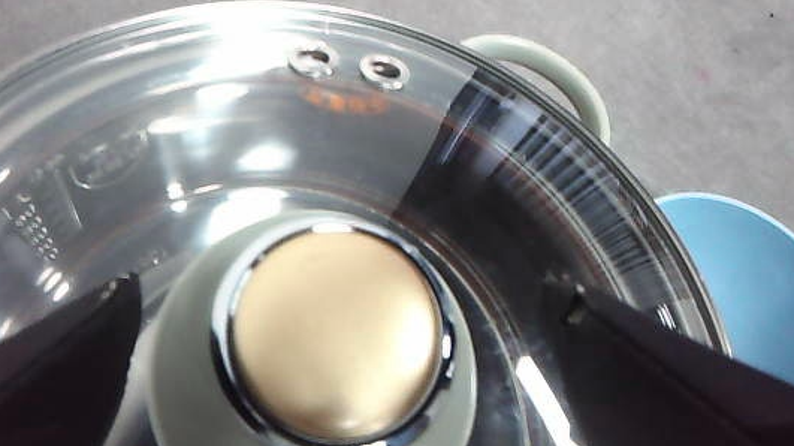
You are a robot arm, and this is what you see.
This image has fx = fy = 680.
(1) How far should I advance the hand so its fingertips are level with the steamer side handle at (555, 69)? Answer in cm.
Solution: 14.2
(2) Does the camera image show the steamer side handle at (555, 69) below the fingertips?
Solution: no
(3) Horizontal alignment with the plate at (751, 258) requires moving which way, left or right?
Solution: right
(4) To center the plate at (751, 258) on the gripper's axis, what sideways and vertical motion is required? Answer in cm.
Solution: 19.5 to the right, 8.9 down
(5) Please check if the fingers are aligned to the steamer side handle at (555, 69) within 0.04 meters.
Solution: no
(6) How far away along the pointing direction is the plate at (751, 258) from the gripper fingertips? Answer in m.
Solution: 0.172
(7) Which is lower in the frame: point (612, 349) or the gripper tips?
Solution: point (612, 349)
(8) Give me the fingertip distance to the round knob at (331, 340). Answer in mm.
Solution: 10
